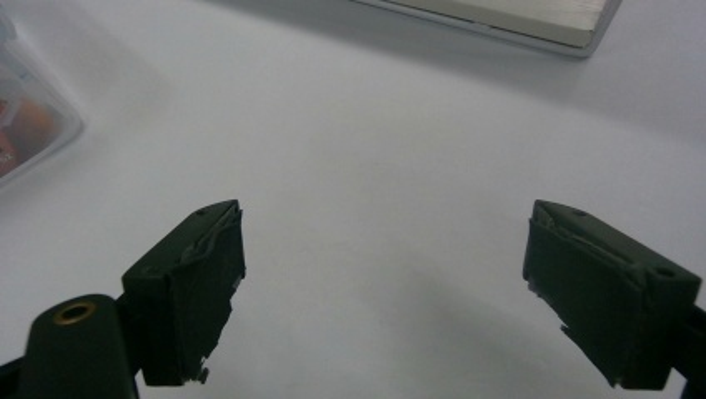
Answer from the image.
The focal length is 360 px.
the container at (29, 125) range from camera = 8.5 inches
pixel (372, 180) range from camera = 6.8 inches
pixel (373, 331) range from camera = 5.4 inches
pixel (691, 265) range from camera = 5.3 inches
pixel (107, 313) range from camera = 2.4 inches
